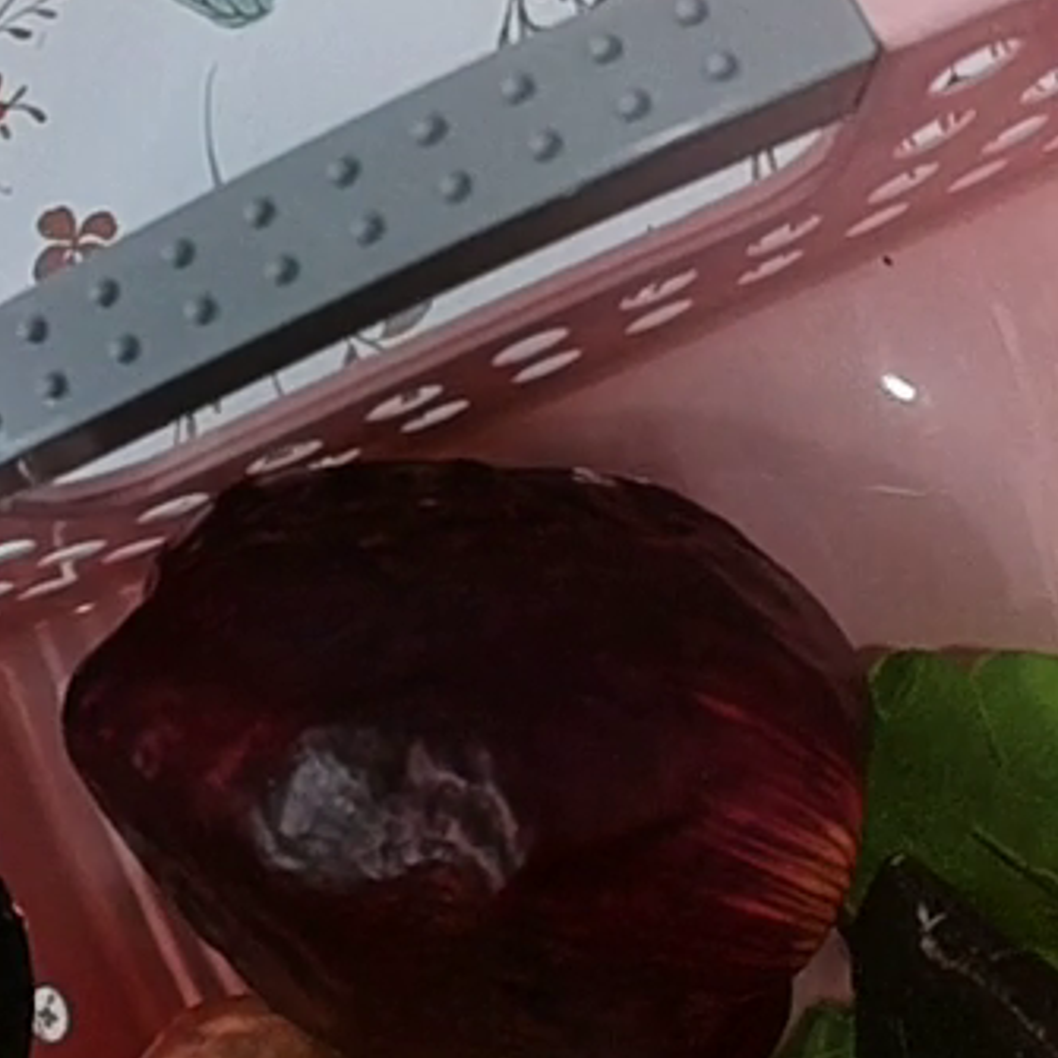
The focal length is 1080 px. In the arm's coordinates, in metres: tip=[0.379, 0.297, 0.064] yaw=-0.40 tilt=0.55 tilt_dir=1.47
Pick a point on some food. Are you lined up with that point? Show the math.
Food: pixel (478, 753)
Going straight down, the gripper lands at: (439, 931)
Offset right in the picture ≈ 0.006 m
Offset up in the picture ≈ 0.021 m
Picture right, in the arm's axes = (cos(yaw), sin(yaw)) = (cos(-0.40), sin(-0.40)) = (0.921, -0.389)
Picture up, in the arm's axes = (-sin(yaw), cos(yaw)) = (0.389, 0.921)
Move = offset right * picture right + offset up * picture up = 0.006 * (0.921, -0.389) + 0.021 * (0.389, 0.921) = (0.014, 0.017) m
Target = tip + move = (0.379, 0.297) + (0.014, 0.017) = (0.393, 0.314) m
Distance to move = sqrt(0.014^2 + 0.017^2) = 0.022 m
Lined up (within 0.02 m)? 0.022 >= 0.02, so no
